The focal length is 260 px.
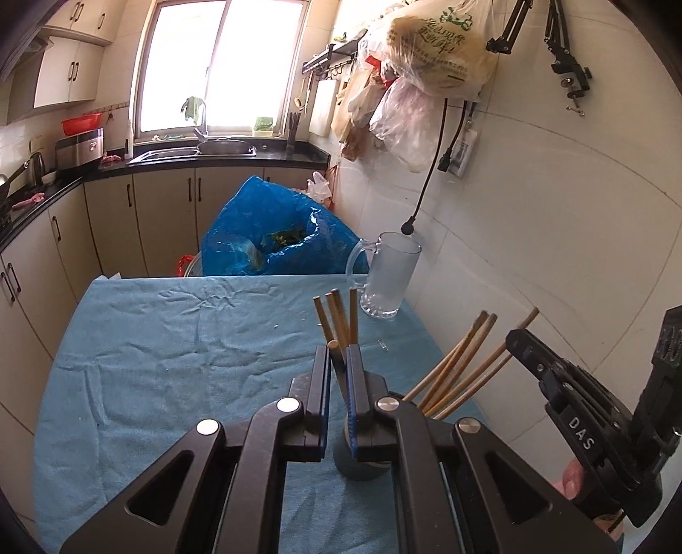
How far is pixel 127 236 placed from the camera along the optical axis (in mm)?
1127

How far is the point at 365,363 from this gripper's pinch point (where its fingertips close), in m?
0.291

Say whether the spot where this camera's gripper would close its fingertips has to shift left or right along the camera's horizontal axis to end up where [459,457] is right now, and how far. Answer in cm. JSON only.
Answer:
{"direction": "right", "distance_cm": 3.4}

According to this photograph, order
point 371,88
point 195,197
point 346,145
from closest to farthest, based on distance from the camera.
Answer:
point 371,88
point 346,145
point 195,197

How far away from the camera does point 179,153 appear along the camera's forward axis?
45.78 inches

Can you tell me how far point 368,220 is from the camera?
3.084 ft

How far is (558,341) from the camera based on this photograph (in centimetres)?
32.0

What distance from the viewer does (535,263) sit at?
1.200 ft

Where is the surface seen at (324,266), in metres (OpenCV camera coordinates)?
(-0.036, -0.047, 0.648)

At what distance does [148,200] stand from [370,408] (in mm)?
1507

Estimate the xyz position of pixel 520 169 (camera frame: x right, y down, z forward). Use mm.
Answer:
(340, -217, 368)

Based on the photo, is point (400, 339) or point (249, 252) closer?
point (400, 339)

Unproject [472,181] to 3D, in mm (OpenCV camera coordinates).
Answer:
(292, -227, 484)

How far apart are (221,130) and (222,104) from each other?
201mm

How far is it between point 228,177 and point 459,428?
4.602ft

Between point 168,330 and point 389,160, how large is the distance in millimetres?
780

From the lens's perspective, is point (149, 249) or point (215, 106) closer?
point (149, 249)

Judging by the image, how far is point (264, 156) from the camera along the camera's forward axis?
1.240 m

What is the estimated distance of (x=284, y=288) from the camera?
0.514 metres

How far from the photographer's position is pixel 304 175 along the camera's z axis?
1318 millimetres

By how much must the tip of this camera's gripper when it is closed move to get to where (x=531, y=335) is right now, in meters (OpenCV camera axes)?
(0.137, 0.000, 0.016)

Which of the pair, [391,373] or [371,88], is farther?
[371,88]

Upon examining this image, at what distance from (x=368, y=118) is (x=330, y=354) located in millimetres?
873

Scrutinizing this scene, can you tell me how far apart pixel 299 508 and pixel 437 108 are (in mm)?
795

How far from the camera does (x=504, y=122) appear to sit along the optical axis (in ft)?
1.215

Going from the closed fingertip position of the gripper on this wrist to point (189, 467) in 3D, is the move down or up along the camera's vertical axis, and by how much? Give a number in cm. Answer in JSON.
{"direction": "down", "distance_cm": 1.7}

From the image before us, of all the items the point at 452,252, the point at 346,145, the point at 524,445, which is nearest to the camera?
the point at 524,445
